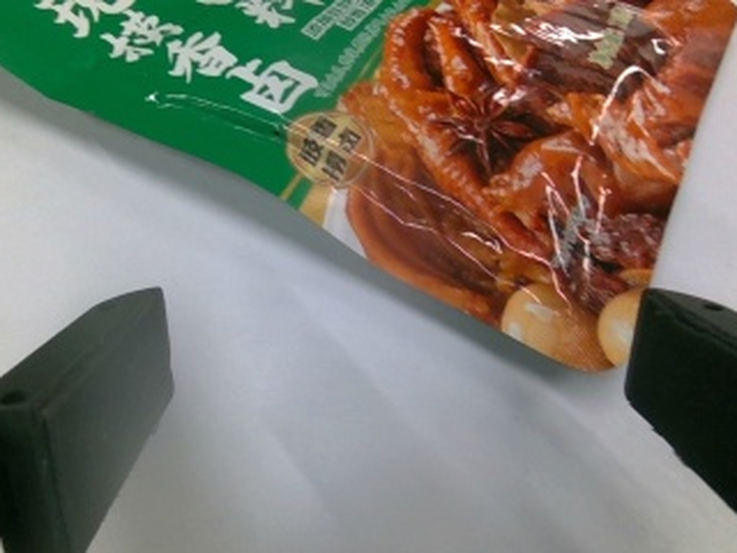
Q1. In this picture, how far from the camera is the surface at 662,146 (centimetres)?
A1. 15.2cm

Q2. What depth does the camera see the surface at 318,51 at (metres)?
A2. 0.157m

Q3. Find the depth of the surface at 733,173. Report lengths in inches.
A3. 6.2in

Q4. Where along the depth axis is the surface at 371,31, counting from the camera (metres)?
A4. 0.162m

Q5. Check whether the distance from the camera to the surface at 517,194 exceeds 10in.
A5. no

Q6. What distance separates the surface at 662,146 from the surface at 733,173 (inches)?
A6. 1.1in

